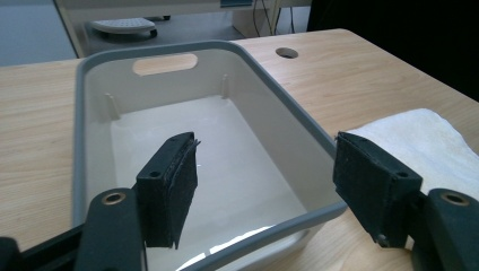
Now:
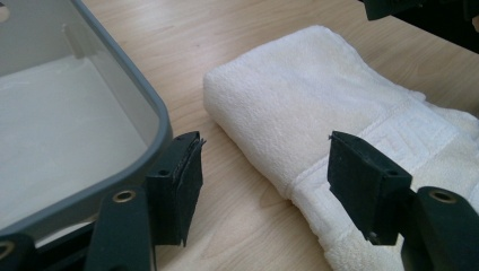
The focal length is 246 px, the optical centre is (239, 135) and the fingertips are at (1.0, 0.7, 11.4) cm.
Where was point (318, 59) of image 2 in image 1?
[428, 137]
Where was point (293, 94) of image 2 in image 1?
[419, 165]
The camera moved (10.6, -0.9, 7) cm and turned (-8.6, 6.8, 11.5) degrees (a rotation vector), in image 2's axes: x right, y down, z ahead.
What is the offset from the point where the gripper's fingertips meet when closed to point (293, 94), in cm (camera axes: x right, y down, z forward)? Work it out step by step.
Same point in image 1: (419, 165)
Lens distortion: small
Without the rotation = (419, 165) rotated by (8.6, -6.8, -11.5) degrees = (377, 96)
Disparity in x = 377 − 293 = 84 px
Pixels from centre = 377 − 239 = 138 px
Depth = (focal length × move right − pixels from centre × move ahead) ÷ disparity = (246 × 10.6 − 138 × 7) ÷ 84 = (2607.6 − 966) ÷ 84 = 1641.6 ÷ 84 = 19.5 cm
Right of the camera = (x − centre x) × depth ÷ focal length = (293 − 239) × 19.5 ÷ 246 = 4.3 cm
Down from the camera = (y − centre y) × depth ÷ focal length = (94 − 135) × 19.5 ÷ 246 = -3.2 cm
Offset = (right, down, depth) − fingertips = (4.3, -3.2, 19.5) − (1.0, 0.7, 11.4) = (3.3, -3.9, 8.1) cm
Between the fingers? no
